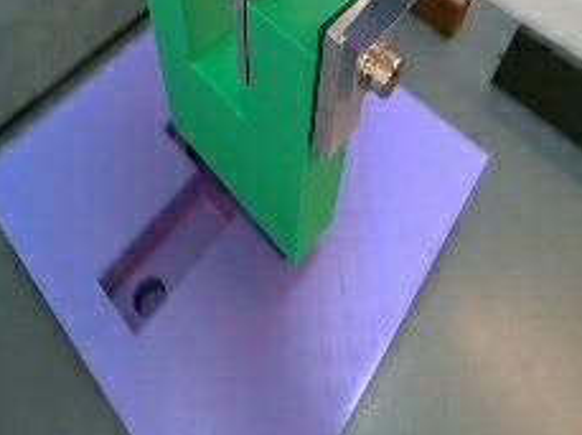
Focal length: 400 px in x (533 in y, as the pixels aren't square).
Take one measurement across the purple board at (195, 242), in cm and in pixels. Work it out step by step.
True span ≈ 24.1 cm
Opposite edges: (14, 143), (386, 347)
Span in pixels = √((386 − 14)² + (347 − 143)²) = 424 px
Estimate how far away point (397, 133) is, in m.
0.26
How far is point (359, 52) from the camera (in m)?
0.11
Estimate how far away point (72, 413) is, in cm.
23.5
